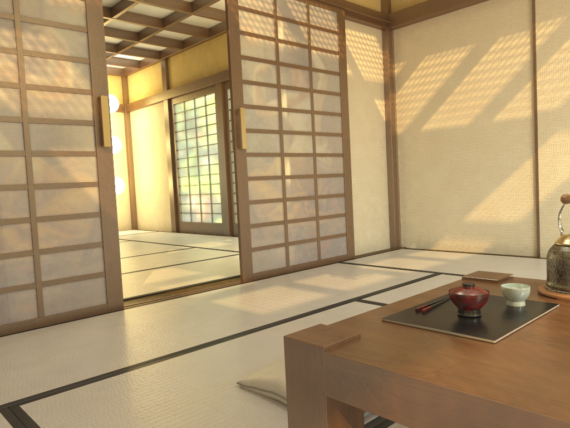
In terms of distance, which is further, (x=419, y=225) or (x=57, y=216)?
(x=419, y=225)

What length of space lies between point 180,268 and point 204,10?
3.57 m

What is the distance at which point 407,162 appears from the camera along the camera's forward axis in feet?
16.5

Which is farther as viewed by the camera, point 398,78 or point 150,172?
point 150,172

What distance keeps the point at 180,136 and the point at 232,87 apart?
4737mm

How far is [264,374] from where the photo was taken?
1.69 meters

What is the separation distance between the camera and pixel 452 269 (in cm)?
376

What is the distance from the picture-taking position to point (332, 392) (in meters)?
1.07

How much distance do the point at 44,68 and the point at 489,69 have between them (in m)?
3.56

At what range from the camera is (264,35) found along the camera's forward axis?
150 inches

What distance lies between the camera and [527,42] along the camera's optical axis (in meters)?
4.10

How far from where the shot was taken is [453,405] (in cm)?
86

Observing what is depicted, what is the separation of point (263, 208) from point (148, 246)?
10.2ft

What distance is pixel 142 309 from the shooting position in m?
2.98

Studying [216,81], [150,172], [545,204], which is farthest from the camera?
[150,172]

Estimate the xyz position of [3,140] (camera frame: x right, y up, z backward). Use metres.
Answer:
(-1.49, 0.39, -2.60)

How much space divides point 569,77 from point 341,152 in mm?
1893

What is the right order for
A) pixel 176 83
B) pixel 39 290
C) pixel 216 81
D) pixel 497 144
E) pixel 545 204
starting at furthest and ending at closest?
pixel 176 83 > pixel 216 81 > pixel 497 144 > pixel 545 204 > pixel 39 290

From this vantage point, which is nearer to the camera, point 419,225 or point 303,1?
point 303,1

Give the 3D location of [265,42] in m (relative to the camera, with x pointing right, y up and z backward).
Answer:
(-0.15, 1.33, -3.83)

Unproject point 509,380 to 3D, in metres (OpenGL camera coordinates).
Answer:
(0.40, -0.30, -0.88)

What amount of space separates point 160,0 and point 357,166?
10.5 feet

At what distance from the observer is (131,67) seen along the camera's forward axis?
28.5 feet
